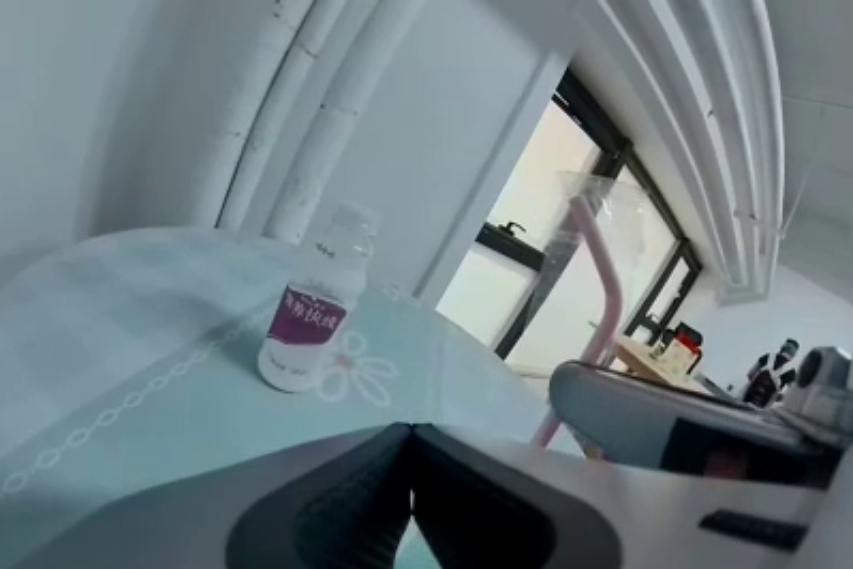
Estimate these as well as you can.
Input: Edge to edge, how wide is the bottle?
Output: 58 millimetres
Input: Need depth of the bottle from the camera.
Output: 269 millimetres
